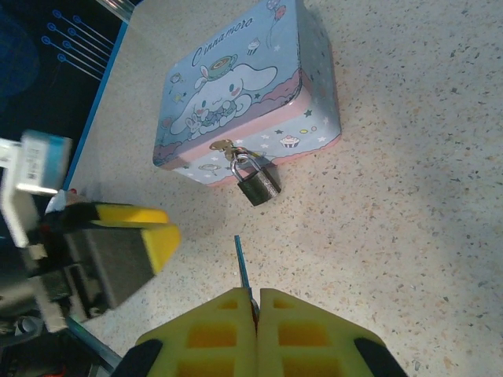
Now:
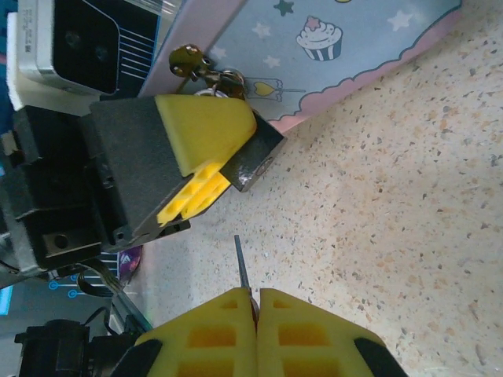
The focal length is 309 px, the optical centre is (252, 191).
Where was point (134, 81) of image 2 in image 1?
[83, 76]
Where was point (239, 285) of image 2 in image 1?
[205, 295]
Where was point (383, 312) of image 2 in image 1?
hidden
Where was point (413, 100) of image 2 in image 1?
[356, 193]
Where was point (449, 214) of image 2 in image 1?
[368, 263]
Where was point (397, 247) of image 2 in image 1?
[336, 278]
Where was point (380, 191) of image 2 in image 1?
[329, 243]
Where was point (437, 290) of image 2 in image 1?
[357, 305]
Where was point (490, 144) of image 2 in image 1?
[392, 230]
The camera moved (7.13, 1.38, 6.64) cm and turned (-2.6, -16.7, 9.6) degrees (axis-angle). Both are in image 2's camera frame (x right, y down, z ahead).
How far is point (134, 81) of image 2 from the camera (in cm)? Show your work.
In image 1: (83, 76)
Lens distortion: small
With the camera's turn undone = (83, 76) rotated by (2.6, 16.7, -9.6) degrees = (169, 94)
Parallax in x = 169 - 134 = 35 px
Pixels from centre = 169 - 252 = -83 px
Depth = (focal length * move right - pixels from centre * move ahead) / parallax = (309 * 7.13 - (-83) * 6.64) / 35 = (2203.17 - (-551.12)) / 35 = 2754.29 / 35 = 78.7 cm
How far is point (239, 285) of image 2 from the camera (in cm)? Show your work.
In image 1: (205, 295)
Lens distortion: small
With the camera's turn undone = (205, 295) rotated by (2.6, 16.7, -9.6) degrees = (312, 279)
Parallax in x = 312 - 239 = 73 px
Pixels from centre = 312 - 252 = 60 px
Depth = (focal length * move right - pixels from centre * move ahead) / parallax = (309 * 7.13 - 60 * 6.64) / 73 = (2203.17 - 398.4) / 73 = 1804.77 / 73 = 24.7 cm
